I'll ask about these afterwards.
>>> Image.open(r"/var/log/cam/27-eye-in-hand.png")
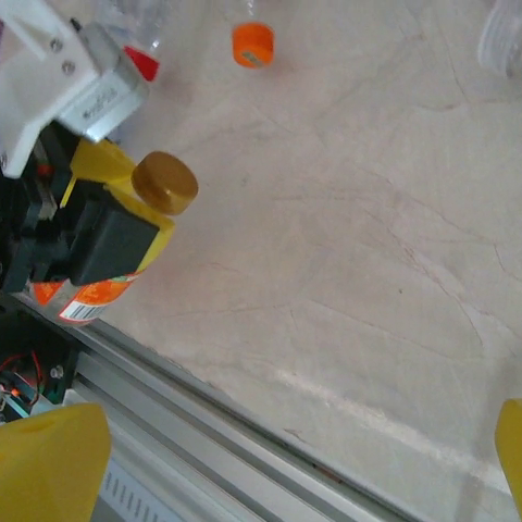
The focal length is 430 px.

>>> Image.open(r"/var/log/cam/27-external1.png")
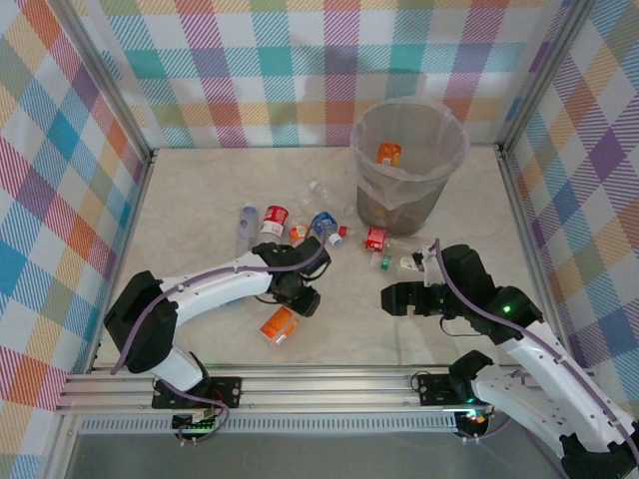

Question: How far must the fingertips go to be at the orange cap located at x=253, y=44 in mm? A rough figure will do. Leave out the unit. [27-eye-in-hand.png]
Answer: 281

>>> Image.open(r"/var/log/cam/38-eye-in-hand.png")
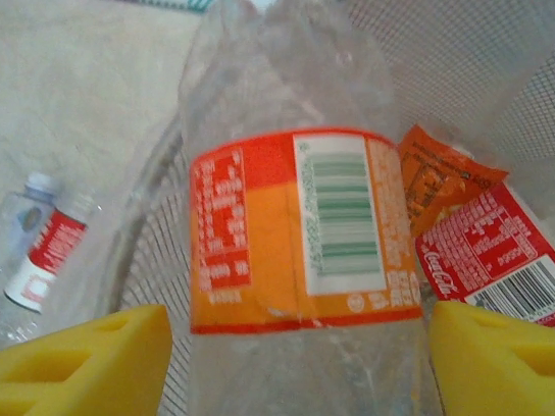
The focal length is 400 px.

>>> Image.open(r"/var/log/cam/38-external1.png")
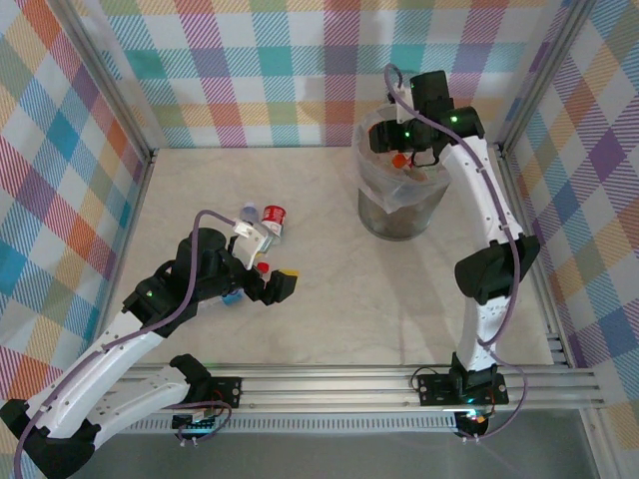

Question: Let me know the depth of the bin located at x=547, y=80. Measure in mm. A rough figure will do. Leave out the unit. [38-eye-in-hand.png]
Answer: 187

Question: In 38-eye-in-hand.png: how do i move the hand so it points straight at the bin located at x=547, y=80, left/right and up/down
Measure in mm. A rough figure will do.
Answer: 118 to the right, 29 up

